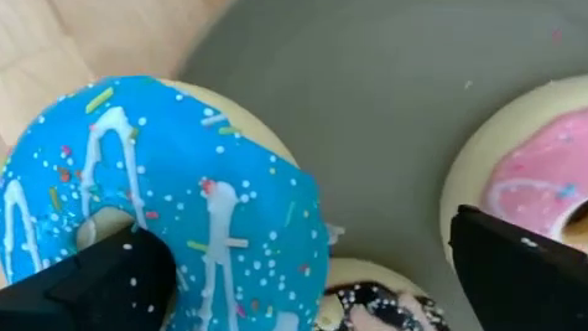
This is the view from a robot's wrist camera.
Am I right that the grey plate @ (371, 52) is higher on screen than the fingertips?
Yes.
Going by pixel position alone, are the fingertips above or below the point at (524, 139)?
In the picture, the fingertips are below the point at (524, 139).
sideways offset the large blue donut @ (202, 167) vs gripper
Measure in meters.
Approximately 0.025 m left.
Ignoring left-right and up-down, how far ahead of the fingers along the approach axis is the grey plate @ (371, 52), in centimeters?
About 2.2 cm along the axis.
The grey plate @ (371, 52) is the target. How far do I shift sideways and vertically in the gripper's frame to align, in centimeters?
Shift 1.6 cm right and 4.2 cm up.
